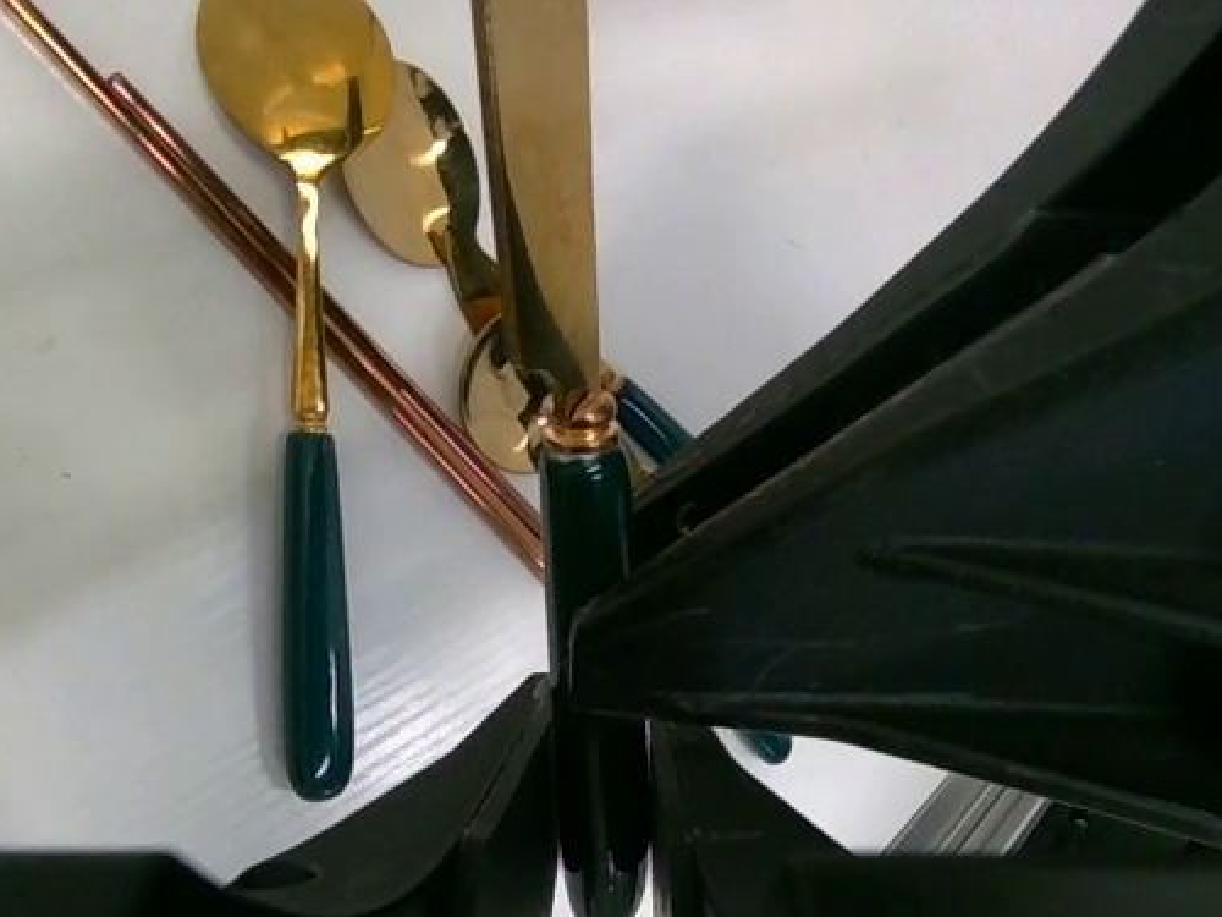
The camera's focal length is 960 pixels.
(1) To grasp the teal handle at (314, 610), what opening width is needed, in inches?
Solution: 0.5 inches
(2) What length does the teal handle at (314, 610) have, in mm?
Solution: 82 millimetres
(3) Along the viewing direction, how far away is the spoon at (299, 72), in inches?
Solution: 8.1 inches
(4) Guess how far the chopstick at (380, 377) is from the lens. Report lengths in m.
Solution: 0.229 metres
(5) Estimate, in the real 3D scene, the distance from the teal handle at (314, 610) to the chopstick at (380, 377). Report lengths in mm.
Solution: 58 millimetres
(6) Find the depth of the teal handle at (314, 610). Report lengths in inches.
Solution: 8.4 inches
